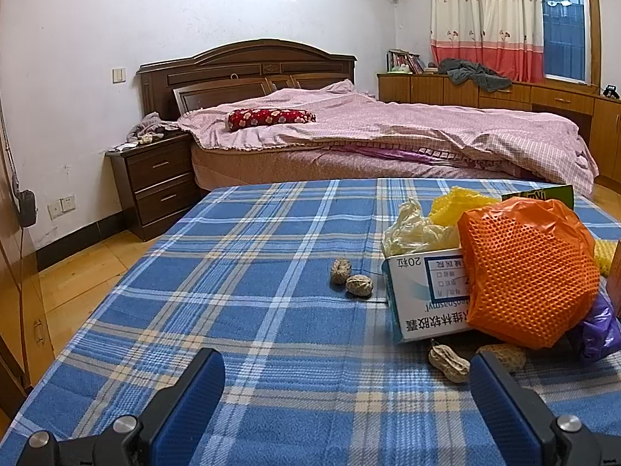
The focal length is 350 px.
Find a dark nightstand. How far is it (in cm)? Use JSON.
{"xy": [155, 175], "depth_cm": 158.5}
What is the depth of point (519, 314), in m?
0.16
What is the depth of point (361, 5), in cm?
286.8
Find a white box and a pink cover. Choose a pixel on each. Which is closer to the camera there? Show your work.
White box: pixel (429, 291), depth ≈ 18.8 cm
Pink cover: pixel (547, 145), depth ≈ 81.0 cm
Comparison: 18.8 < 81.0
Closer: white box
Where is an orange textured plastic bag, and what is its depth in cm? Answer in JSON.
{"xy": [531, 266], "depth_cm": 17.1}
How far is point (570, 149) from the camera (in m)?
1.04
